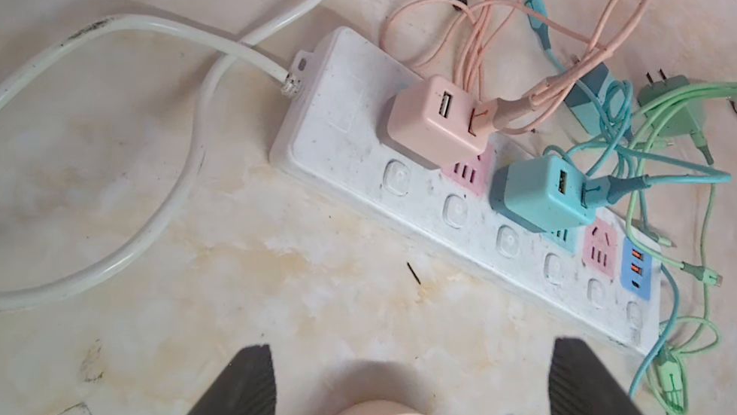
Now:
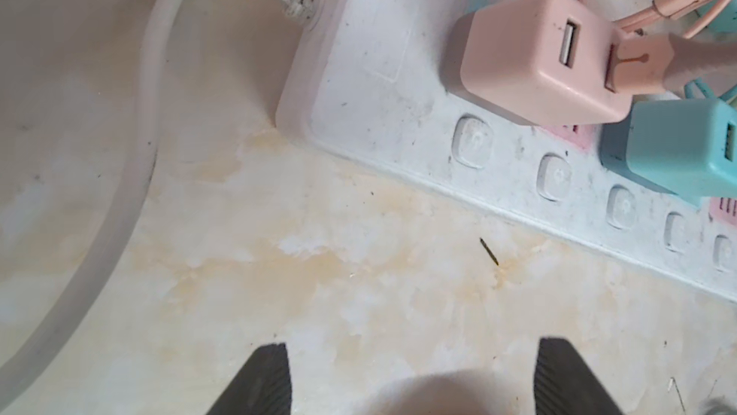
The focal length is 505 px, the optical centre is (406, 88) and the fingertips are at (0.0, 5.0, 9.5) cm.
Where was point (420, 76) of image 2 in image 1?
[363, 131]
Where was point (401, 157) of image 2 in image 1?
[349, 179]
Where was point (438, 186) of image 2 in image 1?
[373, 203]
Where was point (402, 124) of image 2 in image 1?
[350, 158]
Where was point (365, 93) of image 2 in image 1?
[328, 136]
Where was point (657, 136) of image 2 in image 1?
[520, 181]
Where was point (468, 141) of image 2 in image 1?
[393, 176]
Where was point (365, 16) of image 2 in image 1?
[331, 91]
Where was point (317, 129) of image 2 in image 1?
[296, 155]
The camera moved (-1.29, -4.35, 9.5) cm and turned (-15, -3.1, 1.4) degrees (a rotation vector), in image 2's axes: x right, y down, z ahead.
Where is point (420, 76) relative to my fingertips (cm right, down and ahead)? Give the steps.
In image 1: (363, 131)
Lens distortion: small
Without the rotation = (363, 131) rotated by (15, 3.1, -1.4) degrees = (390, -1)
Disparity in y = -1 - 76 = -77 px
Pixels from centre = -1 - 88 = -89 px
Depth = (focal length · move down - pixels from centre · move ahead) / disparity = (505 · (-4.35) - (-89) · 9.5) / (-77) = (-2196.75 - (-845.5)) / (-77) = -1351.25 / (-77) = 17.5 cm
Right of the camera = (x - centre x) · depth / focal length = (420 - 406) · 17.5 / 505 = 0.5 cm
Down from the camera = (y - centre y) · depth / focal length = (76 - 88) · 17.5 / 505 = -0.4 cm
Offset = (right, down, depth) - fingertips = (0.5, -0.4, 17.5) - (0.0, 5.0, 9.5) = (0.5, -5.4, 8.0) cm
Would closing now pinch that exact spot? no
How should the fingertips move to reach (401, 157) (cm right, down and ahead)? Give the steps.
In image 1: (349, 179)
Lens distortion: small
Without the rotation = (349, 179) rotated by (15, 3.1, -1.4) degrees = (378, 47)
Disparity in y = 47 - 157 = -110 px
Pixels from centre = 47 - 88 = -41 px
Depth = (focal length · move down - pixels from centre · move ahead) / disparity = (505 · (-4.35) - (-41) · 9.5) / (-110) = (-2196.75 - (-389.5)) / (-110) = -1807.25 / (-110) = 16.4 cm
Right of the camera ≈ -0.1 cm
Down from the camera ≈ 2.1 cm
Offset = (right, down, depth) - fingertips = (-0.1, 2.1, 16.4) - (0.0, 5.0, 9.5) = (-0.1, -2.9, 6.9) cm
Would closing now pinch that exact spot? no
